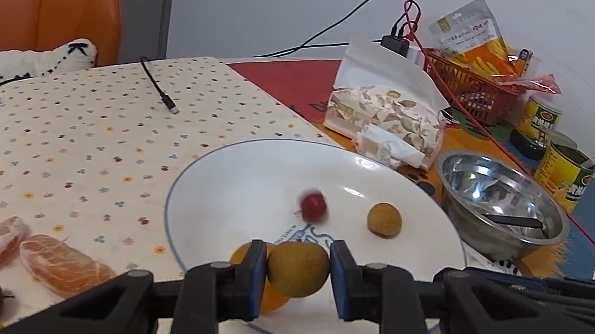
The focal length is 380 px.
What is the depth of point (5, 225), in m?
0.196
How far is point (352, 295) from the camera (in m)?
0.103
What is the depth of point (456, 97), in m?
0.682
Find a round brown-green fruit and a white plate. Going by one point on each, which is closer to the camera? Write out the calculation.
Round brown-green fruit: at (297, 265), depth ≈ 14.0 cm
White plate: at (238, 195), depth ≈ 28.7 cm
Comparison: 14.0 < 28.7
Answer: round brown-green fruit
